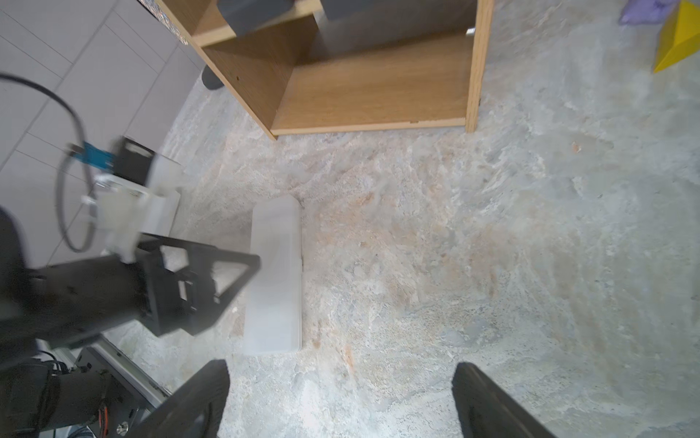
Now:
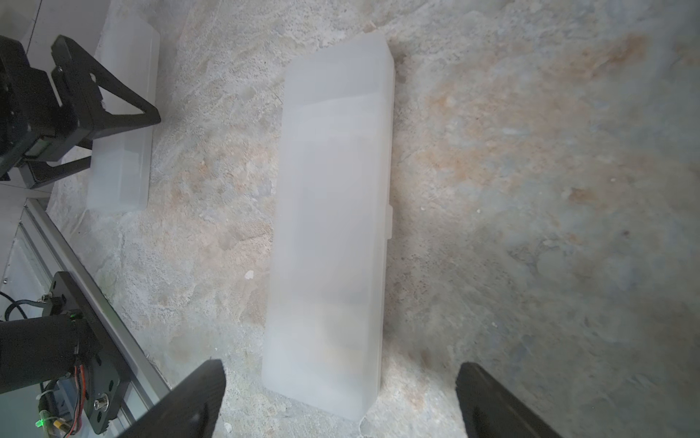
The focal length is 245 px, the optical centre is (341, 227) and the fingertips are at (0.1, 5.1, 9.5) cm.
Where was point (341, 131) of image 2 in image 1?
[277, 231]
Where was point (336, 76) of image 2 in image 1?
[274, 210]
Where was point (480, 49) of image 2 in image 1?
[329, 196]
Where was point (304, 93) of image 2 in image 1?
[261, 217]
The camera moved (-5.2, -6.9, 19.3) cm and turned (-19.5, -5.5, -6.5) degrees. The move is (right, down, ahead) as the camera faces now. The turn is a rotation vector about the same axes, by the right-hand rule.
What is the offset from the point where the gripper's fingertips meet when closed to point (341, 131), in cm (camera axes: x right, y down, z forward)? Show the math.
In image 1: (277, 231)
Lens distortion: small
With the camera's turn undone = (277, 231) rotated by (19.5, 5.5, 6.5) degrees = (304, 139)
Disparity in x = 304 - 341 = -37 px
Pixels from centre = 304 - 341 = -37 px
Depth = (focal length · move right - pixels from centre · move ahead) / disparity = (245 · (-5.2) - (-37) · 19.3) / (-37) = (-1274 - (-714.1)) / (-37) = -559.9 / (-37) = 15.1 cm
Right of the camera ≈ 0.0 cm
Down from the camera ≈ -5.5 cm
Offset = (right, down, depth) - fingertips = (0.0, -5.5, 15.1) - (0.1, 5.1, 9.5) = (-0.1, -10.6, 5.6) cm
Between the fingers? no
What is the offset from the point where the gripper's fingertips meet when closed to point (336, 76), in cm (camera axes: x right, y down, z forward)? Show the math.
In image 1: (274, 210)
Lens distortion: small, but non-square pixels can throw off triangulation
Depth by eye ≈ 15.2 cm
Right of the camera ≈ -0.3 cm
Down from the camera ≈ -8.7 cm
Offset = (right, down, depth) - fingertips = (-0.3, -8.7, 15.2) - (0.1, 5.1, 9.5) = (-0.4, -13.8, 5.7) cm
Between the fingers? no
